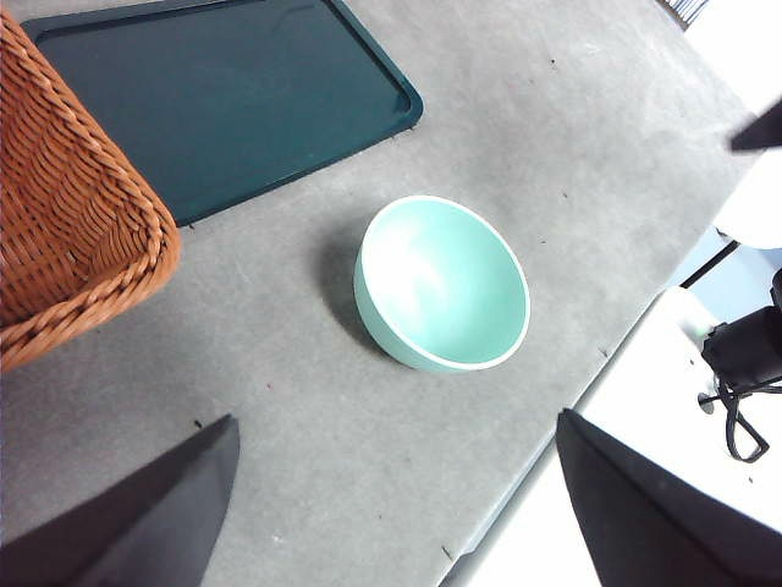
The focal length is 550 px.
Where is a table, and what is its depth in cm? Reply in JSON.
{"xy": [585, 146], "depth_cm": 58.5}
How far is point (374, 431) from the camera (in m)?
0.337
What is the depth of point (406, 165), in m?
0.452
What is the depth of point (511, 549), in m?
0.344
